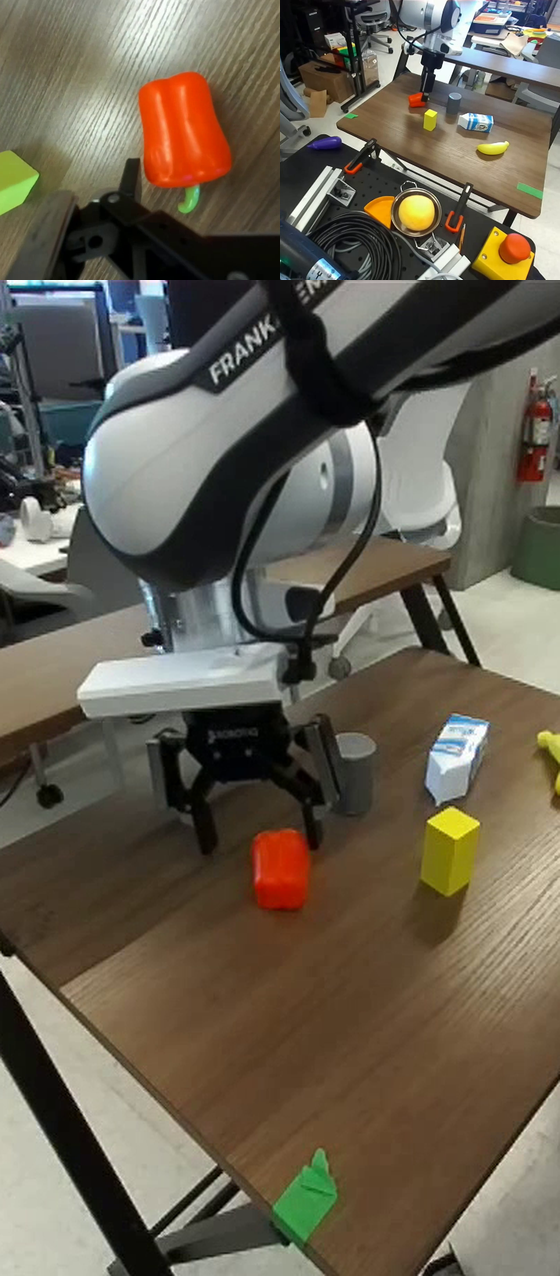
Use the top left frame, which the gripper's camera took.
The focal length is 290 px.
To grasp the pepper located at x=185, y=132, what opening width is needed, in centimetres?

4 cm

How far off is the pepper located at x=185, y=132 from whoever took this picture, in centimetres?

15 cm

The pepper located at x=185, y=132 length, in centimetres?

7 cm

